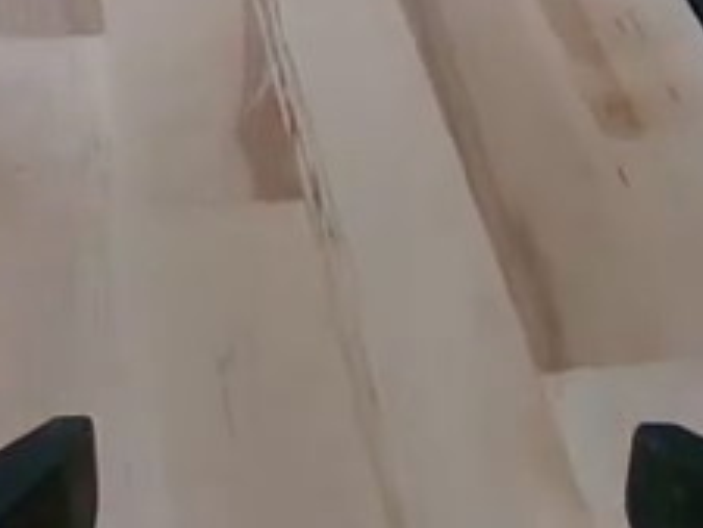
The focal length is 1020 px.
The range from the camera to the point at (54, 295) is 22.8 centimetres.
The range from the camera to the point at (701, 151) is 29.3 centimetres.
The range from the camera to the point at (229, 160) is 26.1 centimetres.
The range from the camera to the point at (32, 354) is 21.8 centimetres.
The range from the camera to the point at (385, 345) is 23.6 centimetres.
